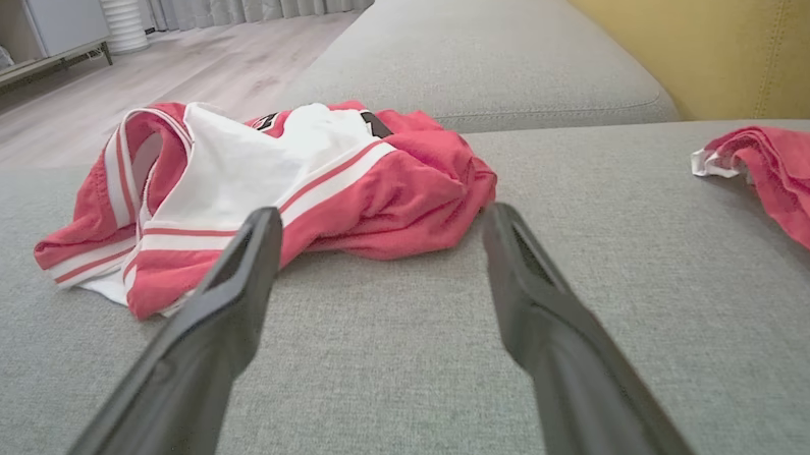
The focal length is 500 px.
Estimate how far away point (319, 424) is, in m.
0.198
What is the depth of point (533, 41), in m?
0.762
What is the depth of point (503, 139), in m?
0.434
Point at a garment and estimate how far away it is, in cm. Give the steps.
Location: (377, 182)
Edges: (52, 233), (462, 139)
Size in pixels = √((462 - 52)² + (233 - 139)²) = 421 px
True size ≈ 24.5 cm
Distance = focal length × true size / size in pixels = 500 × 24.5 / 421 = 29.1 cm
